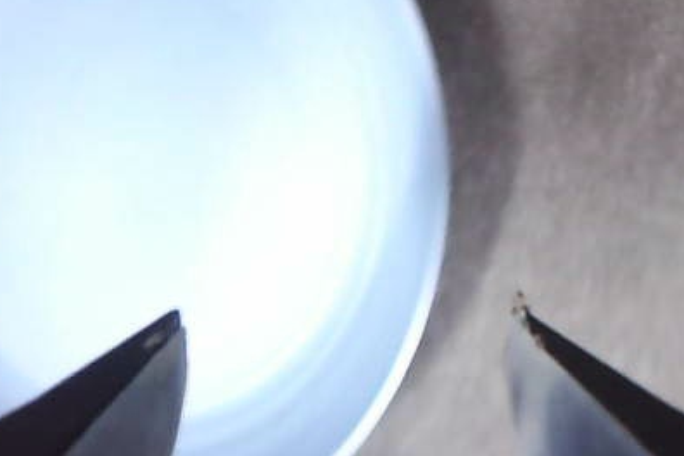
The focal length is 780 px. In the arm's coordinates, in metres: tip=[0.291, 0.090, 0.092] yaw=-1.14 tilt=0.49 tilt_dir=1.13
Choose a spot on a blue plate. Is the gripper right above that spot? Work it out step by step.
Blue plate: at (109, 149)
Where the gripper would land: (428, 311)
Gap right in the picture: about -0.098 m
Gap up in the picture: about 0.037 m
Picture right, in the arm's axes = (cos(yaw), sin(yaw)) = (cos(-1.14), sin(-1.14)) = (0.418, -0.909)
Picture up, in the arm's axes = (-sin(yaw), cos(yaw)) = (0.909, 0.418)
Move = gap right * picture right + gap up * picture up = -0.098 * (0.418, -0.909) + 0.037 * (0.909, 0.418) = (-0.007, 0.105) m
Target = tip + move = (0.291, 0.090) + (-0.007, 0.105) = (0.284, 0.195) m
Length of the move = sqrt((-0.007)^2 + 0.105^2) = 0.105 m
Lined up (within 0.02 m)? 0.105 >= 0.02, so no
